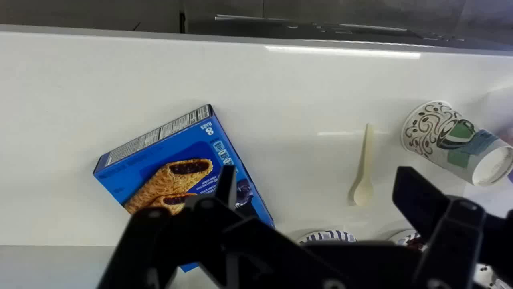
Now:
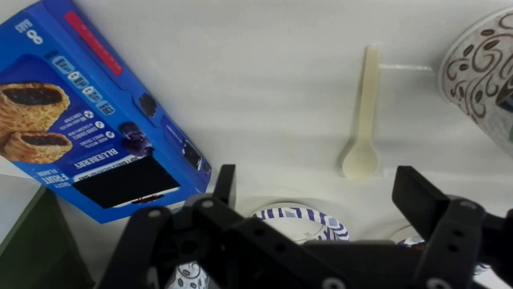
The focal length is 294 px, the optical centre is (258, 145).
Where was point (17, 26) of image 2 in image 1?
[202, 126]
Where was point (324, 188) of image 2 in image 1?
[341, 216]
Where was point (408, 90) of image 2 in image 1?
[387, 144]
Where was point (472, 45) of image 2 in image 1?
[416, 120]
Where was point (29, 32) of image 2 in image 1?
[207, 128]
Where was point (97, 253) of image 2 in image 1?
out of view
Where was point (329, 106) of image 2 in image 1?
[347, 158]
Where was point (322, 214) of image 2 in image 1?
[345, 233]
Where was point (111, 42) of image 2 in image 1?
[227, 131]
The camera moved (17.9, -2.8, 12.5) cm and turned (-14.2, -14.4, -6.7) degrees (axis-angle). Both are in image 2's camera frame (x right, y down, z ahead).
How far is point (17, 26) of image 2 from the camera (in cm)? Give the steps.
Match in image 1: (202, 126)
Lens distortion: small
Without the rotation = (202, 126) rotated by (14.2, 14.4, 6.7) degrees = (283, 48)
Parallax in x = 283 − 17 = 266 px
Pixels from centre = 283 − 258 = 25 px
Depth = (focal length × move right − pixels from centre × move ahead) / parallax = (294 × 17.9 − 25 × 12.5) / 266 = (5262.6 − 312.5) / 266 = 4950.1 / 266 = 18.6 cm
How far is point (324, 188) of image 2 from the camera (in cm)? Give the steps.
Match in image 1: (341, 216)
Lens distortion: small
Without the rotation = (341, 216) rotated by (14.2, 14.4, 6.7) degrees = (419, 159)
Parallax in x = 419 − 324 = 95 px
Pixels from centre = 419 − 258 = 161 px
Depth = (focal length × move right − pixels from centre × move ahead) / parallax = (294 × 17.9 − 161 × 12.5) / 95 = (5262.6 − 2012.5) / 95 = 3250.1 / 95 = 34.2 cm
